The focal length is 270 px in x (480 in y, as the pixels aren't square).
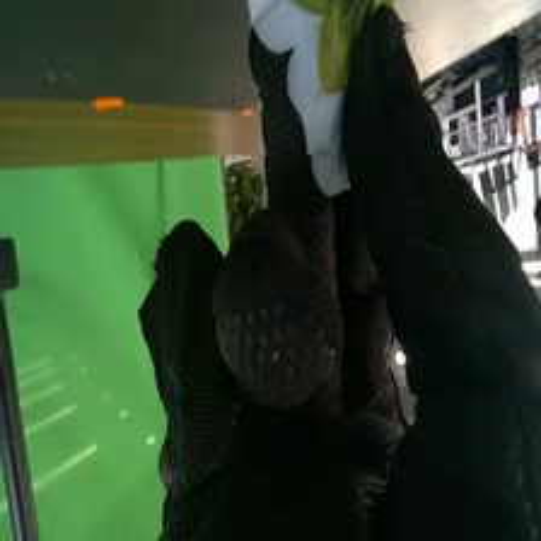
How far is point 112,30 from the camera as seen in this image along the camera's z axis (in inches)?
6.60

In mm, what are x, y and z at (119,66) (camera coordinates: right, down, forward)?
(-112, -83, 197)

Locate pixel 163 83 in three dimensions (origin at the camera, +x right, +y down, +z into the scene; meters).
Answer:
(-0.094, -0.089, 0.232)

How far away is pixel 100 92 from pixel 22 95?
4.7 centimetres

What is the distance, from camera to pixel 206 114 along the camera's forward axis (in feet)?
1.03

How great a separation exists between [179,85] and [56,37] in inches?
3.84

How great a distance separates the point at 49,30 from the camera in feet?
0.51

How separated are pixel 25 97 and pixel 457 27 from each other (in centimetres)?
39.3

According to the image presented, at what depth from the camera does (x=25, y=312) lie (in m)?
0.88

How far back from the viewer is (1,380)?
287mm

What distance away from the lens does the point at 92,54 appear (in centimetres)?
17.9

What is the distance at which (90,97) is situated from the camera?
21.7cm

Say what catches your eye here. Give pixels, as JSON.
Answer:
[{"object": "white flower", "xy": [317, 114]}]

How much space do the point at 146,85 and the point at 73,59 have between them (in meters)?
0.06

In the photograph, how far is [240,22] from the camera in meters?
0.20
